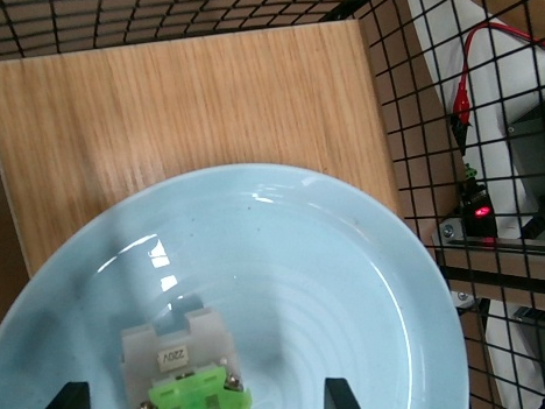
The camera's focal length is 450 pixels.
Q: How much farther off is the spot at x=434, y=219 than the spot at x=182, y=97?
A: 24.2 cm
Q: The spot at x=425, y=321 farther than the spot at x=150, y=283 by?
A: 3.5 cm
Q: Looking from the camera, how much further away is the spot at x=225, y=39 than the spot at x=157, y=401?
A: 4.3 cm
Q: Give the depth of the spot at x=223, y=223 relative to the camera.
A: 16.6 cm
